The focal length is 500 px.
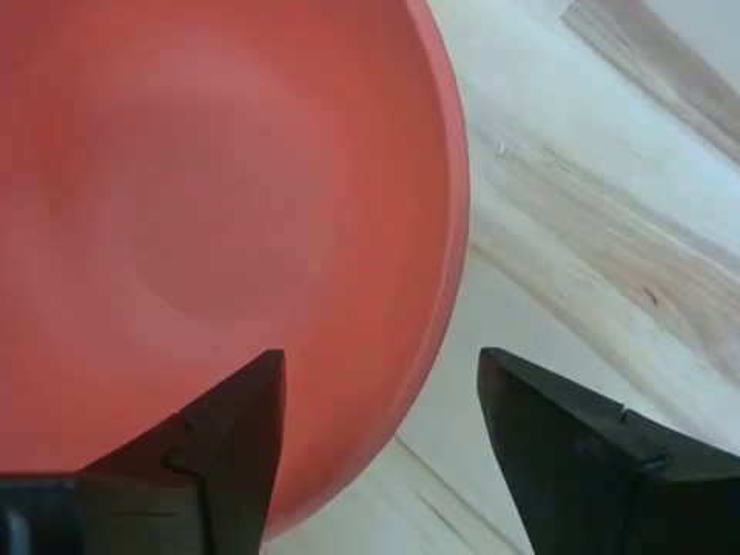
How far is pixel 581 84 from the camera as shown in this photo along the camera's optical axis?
0.149m

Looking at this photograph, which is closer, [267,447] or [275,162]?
[267,447]

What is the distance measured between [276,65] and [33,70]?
0.069 meters

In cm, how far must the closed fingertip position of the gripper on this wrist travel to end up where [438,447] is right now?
6.3

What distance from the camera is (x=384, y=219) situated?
0.129 m

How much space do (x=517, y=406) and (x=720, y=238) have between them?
97 mm

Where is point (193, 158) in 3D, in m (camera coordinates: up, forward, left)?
(0.037, 0.150, 0.054)

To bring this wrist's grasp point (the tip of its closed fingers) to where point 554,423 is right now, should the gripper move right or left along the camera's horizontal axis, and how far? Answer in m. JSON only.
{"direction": "right", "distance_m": 0.025}

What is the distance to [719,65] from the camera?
0.144 metres

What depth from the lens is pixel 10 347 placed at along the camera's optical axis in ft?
0.433

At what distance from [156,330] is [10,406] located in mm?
43

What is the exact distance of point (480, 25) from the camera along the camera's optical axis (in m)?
0.151

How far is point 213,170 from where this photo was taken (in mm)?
150

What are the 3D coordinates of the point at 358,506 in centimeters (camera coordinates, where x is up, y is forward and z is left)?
(-7.5, 16.3, 0.4)

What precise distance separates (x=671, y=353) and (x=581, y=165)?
6.0 centimetres

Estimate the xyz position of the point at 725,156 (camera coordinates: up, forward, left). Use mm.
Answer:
(34, 145, -98)

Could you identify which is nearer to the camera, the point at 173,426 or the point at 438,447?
the point at 173,426

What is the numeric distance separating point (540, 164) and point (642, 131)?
0.029 m

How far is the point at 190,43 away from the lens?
0.459 feet

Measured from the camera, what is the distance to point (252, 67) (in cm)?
14.1

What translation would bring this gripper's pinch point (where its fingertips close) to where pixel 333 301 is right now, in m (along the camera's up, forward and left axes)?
(0.012, 0.030, 0.013)

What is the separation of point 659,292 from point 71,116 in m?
0.180

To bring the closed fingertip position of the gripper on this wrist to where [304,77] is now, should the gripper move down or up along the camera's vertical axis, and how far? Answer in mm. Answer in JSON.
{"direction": "up", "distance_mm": 74}

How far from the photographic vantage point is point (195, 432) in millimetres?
67

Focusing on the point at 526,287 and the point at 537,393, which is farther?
the point at 526,287
